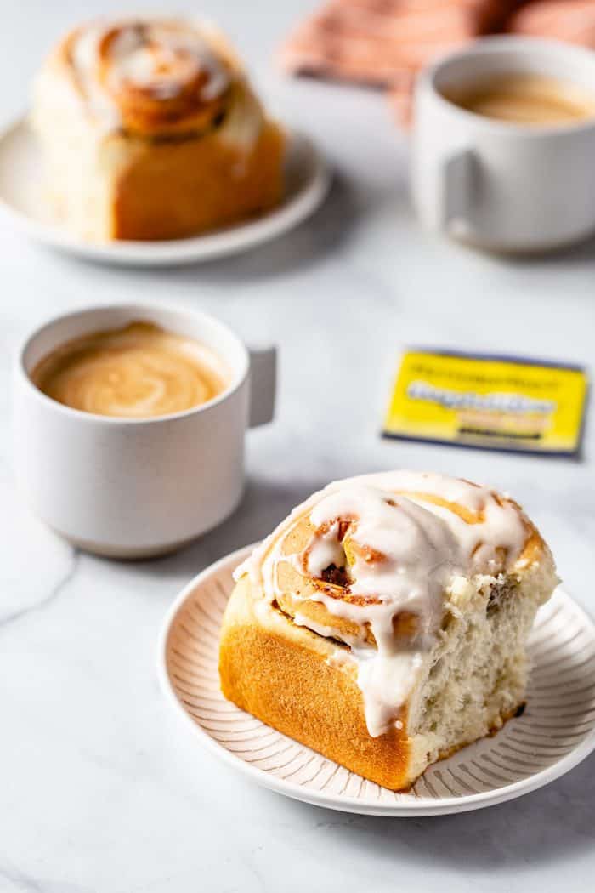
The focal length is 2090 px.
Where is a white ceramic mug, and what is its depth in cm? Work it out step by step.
Position in the image: (137, 454)
Edges: (22, 490), (274, 387)
Apparent span = sqrt((274 - 22)^2 + (490 - 387)^2) = 272 px
Actual span: about 10.2 cm
Depth = focal length * actual span / apparent span = 2090 * 10.2 / 272 = 78.4 cm
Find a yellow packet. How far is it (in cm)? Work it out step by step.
Position in the image: (487, 403)
Edges: (393, 395), (583, 410)
Apparent span = sqrt((583 - 393)^2 + (410 - 395)^2) = 191 px
Actual span: about 8.4 cm
Depth = focal length * actual span / apparent span = 2090 * 8.4 / 191 = 91.9 cm
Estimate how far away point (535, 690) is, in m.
0.733
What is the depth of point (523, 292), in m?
1.013
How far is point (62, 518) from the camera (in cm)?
78.8
